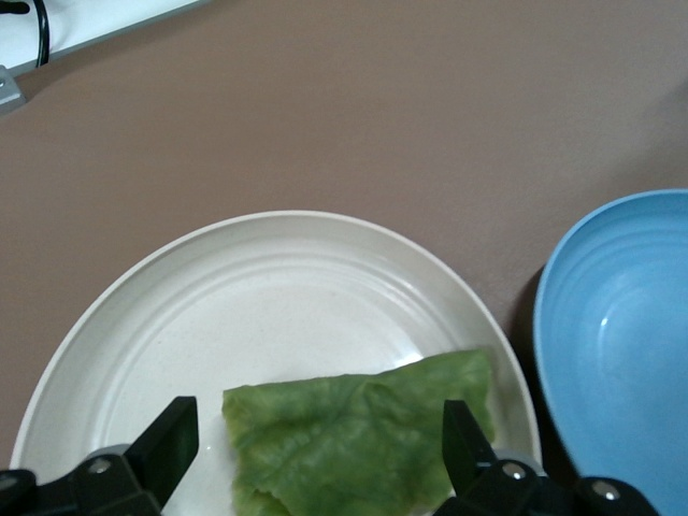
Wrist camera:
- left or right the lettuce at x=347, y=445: right
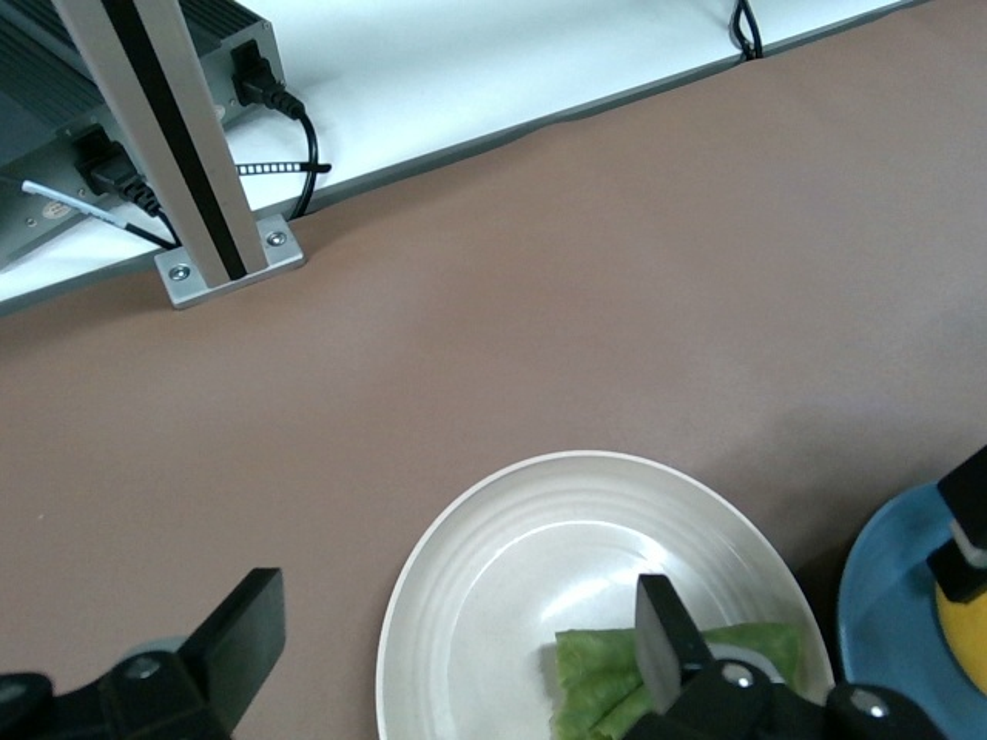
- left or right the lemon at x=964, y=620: right
